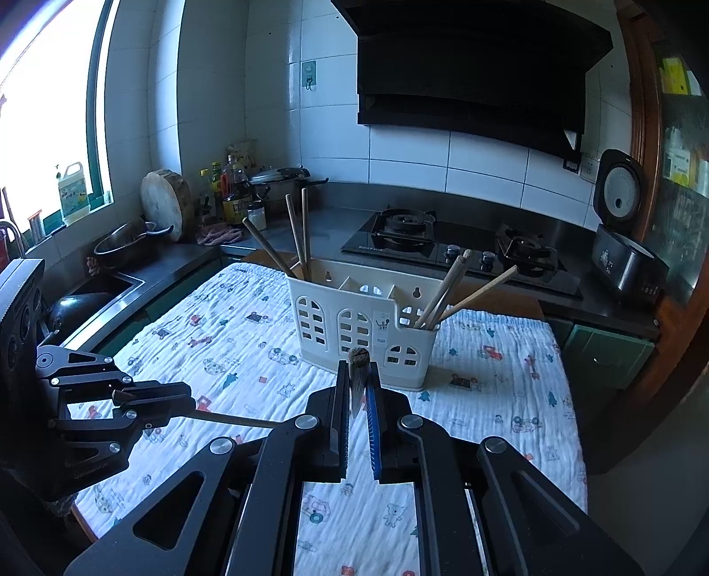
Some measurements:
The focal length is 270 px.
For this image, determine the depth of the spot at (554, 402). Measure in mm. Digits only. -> 317
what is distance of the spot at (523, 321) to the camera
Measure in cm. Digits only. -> 47.9
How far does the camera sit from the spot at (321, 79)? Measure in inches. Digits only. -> 35.2
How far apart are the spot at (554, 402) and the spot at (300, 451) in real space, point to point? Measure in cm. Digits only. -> 42.5
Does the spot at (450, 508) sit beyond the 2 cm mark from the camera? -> yes
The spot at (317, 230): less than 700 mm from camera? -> no
